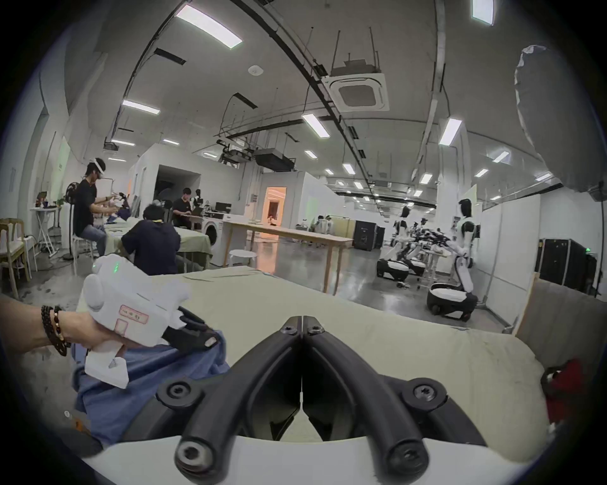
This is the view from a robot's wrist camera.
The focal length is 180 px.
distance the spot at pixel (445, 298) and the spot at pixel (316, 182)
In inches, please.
287.9 in
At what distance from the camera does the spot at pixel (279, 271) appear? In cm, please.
321.1 cm
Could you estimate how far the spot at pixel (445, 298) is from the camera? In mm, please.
1676 mm
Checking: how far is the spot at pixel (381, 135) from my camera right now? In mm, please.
6178 mm
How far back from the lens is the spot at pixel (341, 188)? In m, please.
8.447 m
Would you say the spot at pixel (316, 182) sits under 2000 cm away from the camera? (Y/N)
Y
